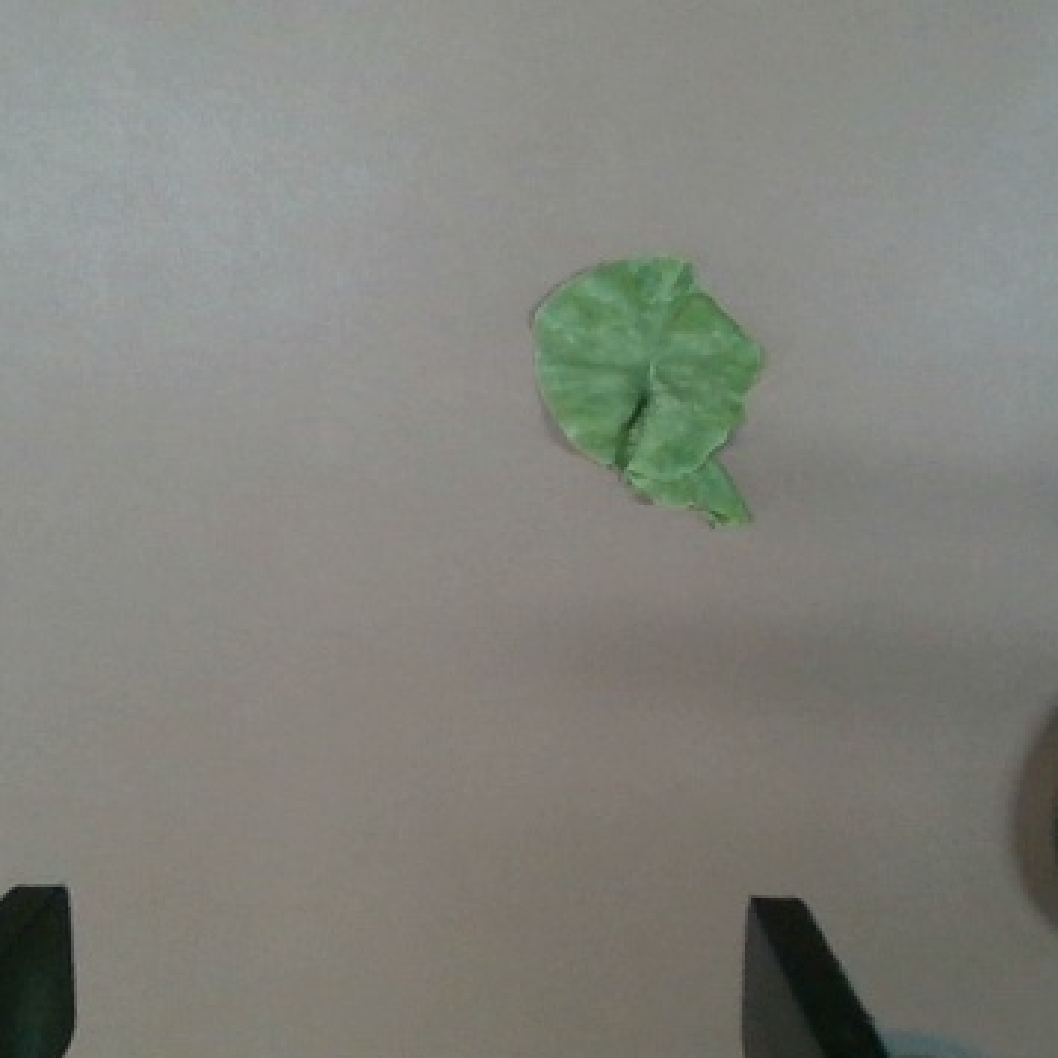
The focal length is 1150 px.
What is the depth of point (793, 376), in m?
0.582
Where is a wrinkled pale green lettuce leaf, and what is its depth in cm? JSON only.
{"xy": [645, 367], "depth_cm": 56.8}
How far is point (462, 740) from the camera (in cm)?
61.7
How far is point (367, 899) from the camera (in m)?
0.634
